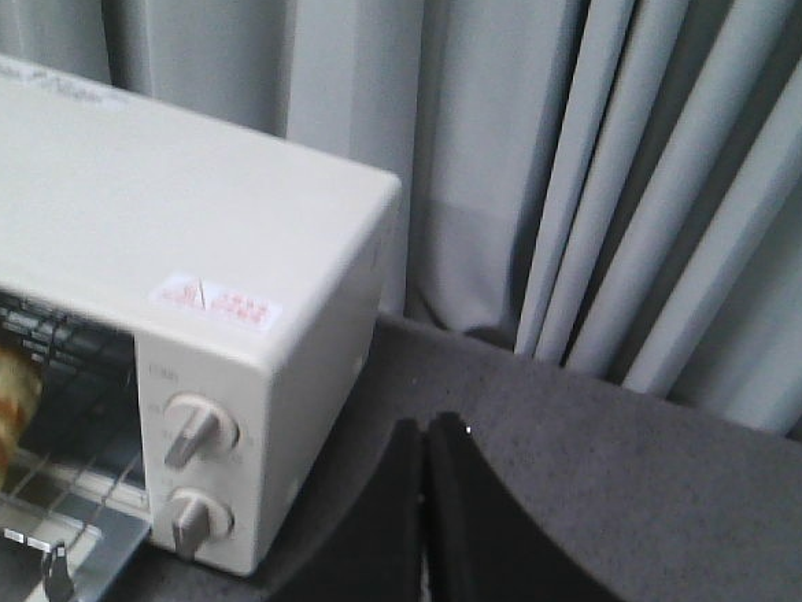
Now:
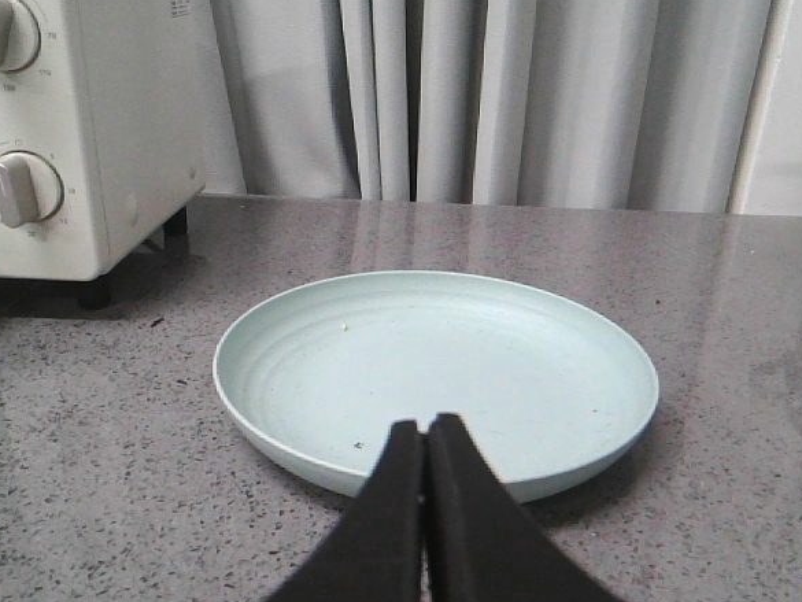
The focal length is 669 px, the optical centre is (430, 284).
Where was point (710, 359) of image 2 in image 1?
out of view
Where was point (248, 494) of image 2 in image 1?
out of view
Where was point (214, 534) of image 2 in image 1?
out of view
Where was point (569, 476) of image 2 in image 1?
out of view
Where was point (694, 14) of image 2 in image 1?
out of view
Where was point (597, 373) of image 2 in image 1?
out of view
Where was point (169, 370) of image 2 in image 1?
out of view
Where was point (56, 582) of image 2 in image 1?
out of view
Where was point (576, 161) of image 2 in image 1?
[758, 371]
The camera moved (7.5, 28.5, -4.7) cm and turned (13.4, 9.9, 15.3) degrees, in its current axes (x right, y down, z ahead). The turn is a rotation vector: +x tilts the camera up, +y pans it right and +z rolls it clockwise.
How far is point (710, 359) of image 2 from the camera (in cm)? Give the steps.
Same point in image 1: out of view, so can't triangulate
Depth ≈ 37.9 cm
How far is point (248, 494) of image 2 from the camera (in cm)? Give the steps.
Same point in image 1: out of view, so can't triangulate
Depth ≈ 25.5 cm
